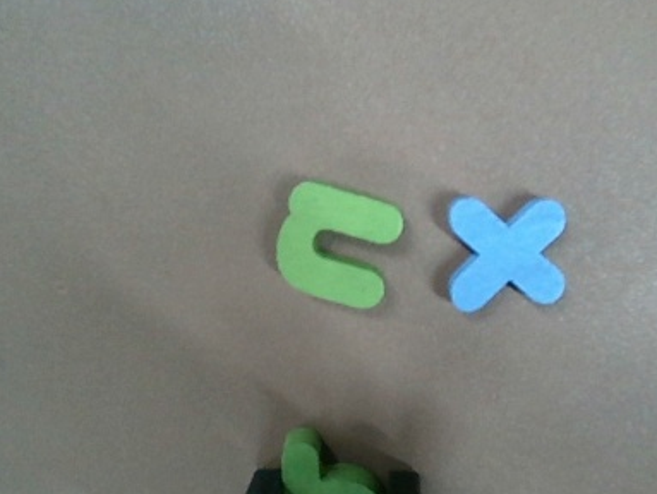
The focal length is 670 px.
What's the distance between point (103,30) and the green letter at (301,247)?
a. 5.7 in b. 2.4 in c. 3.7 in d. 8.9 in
b.

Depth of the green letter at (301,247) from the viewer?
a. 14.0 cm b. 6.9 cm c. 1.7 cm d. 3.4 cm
a.

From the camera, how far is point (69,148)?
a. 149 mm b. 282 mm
a.

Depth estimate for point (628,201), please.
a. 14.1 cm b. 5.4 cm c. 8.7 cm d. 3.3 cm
a.

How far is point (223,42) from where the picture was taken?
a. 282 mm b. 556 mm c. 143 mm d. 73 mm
c.

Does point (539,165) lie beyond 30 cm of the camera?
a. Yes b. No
b.

